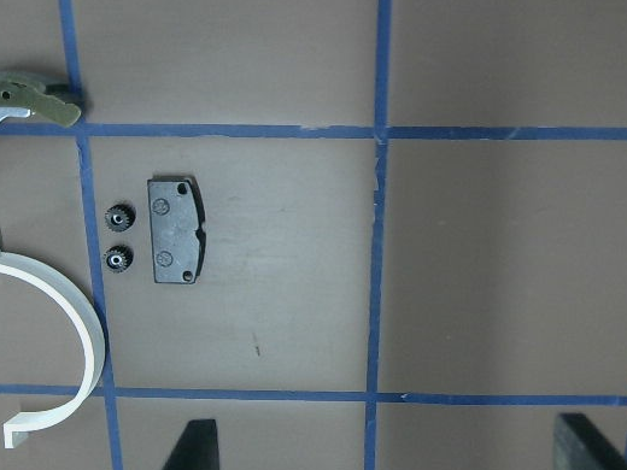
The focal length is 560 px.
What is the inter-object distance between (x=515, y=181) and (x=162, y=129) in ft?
0.94

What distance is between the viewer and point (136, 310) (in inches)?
19.67

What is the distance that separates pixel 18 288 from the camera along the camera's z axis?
0.50 metres

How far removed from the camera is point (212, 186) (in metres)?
0.46

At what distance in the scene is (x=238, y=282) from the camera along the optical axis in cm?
48.5

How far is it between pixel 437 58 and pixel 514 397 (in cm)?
30.5

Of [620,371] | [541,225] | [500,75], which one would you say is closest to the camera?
[500,75]

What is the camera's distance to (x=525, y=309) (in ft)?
1.56

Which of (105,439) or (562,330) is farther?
(105,439)

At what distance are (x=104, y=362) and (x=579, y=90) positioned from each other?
0.46 metres

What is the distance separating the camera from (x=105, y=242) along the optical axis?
0.48m

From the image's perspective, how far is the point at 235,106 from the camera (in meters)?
0.44

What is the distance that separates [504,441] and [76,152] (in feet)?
1.49

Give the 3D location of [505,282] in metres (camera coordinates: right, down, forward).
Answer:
(0.163, 0.040, 0.468)

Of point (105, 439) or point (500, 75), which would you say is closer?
point (500, 75)

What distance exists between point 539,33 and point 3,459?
0.61 m

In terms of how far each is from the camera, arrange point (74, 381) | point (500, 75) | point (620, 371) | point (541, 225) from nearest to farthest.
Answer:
point (500, 75), point (541, 225), point (620, 371), point (74, 381)

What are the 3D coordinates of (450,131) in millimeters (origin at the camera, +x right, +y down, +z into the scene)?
(108, -81, 435)

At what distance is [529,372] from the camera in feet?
1.61

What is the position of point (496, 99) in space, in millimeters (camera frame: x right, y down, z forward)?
(141, -105, 425)

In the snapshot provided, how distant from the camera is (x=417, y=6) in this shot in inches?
16.13

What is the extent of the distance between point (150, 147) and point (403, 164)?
0.670 ft

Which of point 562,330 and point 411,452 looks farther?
point 411,452
